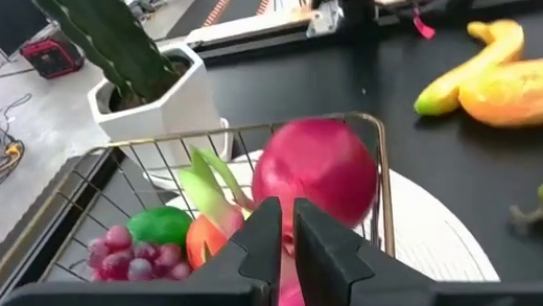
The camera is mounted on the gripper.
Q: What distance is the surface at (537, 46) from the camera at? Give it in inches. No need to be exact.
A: Approx. 16 in
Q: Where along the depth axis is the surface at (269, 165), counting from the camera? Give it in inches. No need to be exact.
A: Approx. 8 in
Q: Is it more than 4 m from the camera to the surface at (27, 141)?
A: Nope
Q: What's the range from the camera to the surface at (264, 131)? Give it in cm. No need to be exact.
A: Approx. 46 cm
